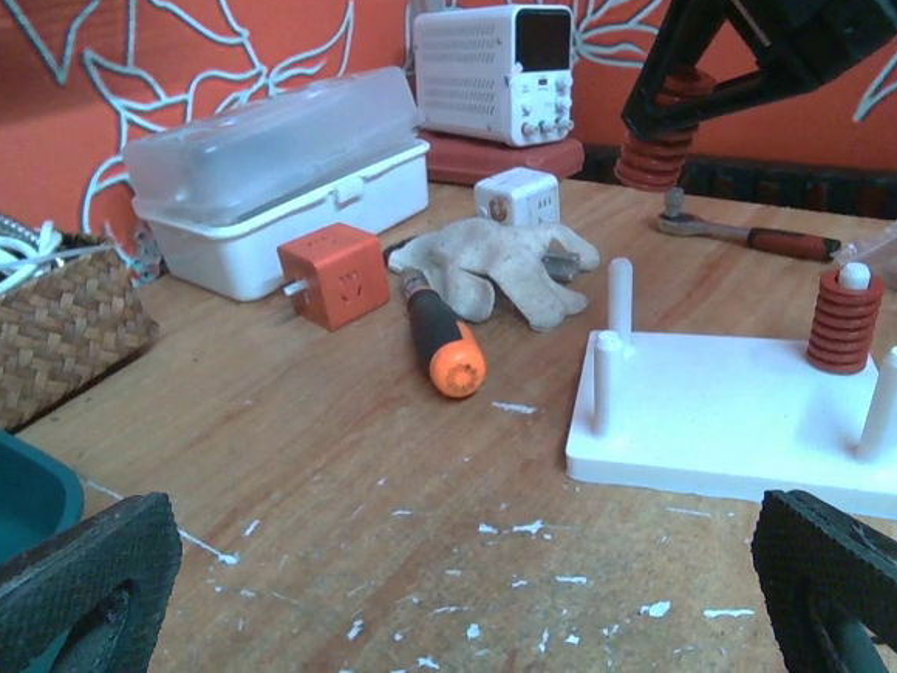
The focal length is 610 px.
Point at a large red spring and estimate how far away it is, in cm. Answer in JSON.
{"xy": [651, 166], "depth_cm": 26.9}
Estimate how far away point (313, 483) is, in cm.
32.5
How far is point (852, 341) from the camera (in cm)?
31.9
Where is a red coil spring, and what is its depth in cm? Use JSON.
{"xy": [846, 313], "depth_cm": 31.2}
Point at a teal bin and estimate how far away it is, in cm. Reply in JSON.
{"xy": [19, 495], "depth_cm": 29.4}
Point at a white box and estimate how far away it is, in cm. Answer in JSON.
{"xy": [231, 262], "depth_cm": 49.6}
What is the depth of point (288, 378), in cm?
41.6
